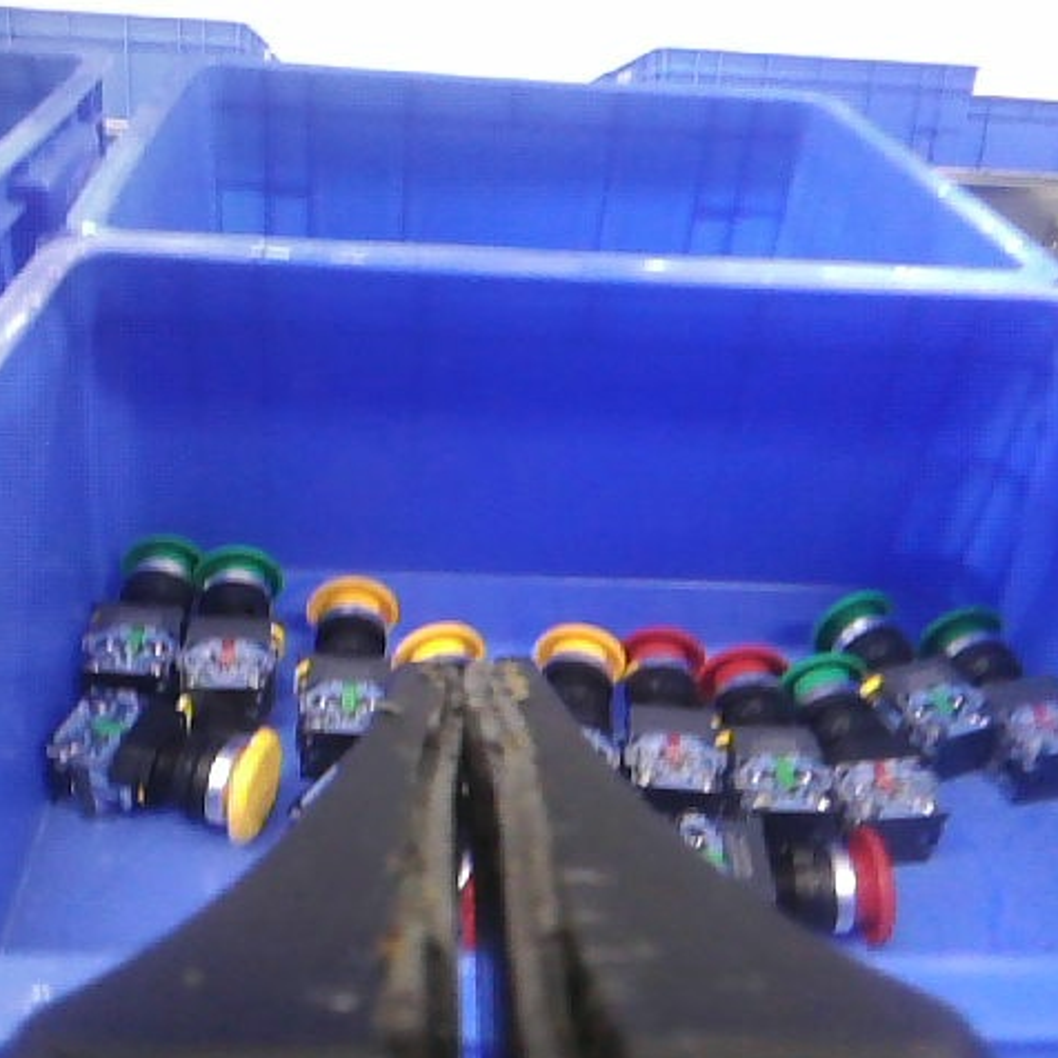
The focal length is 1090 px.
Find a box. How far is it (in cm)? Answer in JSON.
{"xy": [356, 156], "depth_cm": 71.2}
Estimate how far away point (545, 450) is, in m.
0.475
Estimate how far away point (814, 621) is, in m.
0.506
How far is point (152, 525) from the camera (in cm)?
47.8
